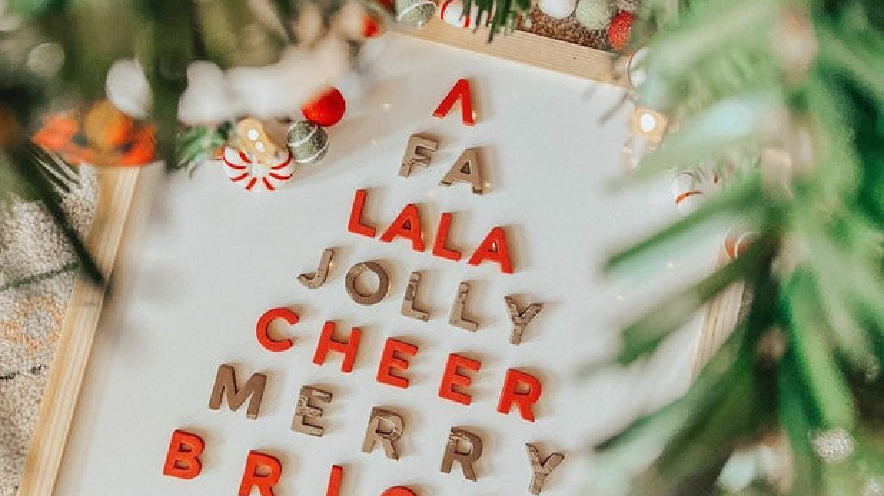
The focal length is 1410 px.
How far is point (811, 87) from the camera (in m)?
0.374
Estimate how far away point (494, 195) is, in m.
0.771
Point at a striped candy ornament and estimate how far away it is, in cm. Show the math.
Location: (256, 170)
Edge pixels: (222, 163), (291, 176)
Span in the image = √((291 − 222)² + (176 − 163)²) = 70 px
Physical span ≈ 3.7 cm
Depth = focal length × physical span ÷ span in the image = 1410 × 3.7 ÷ 70 = 74.5 cm
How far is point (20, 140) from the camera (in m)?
0.390
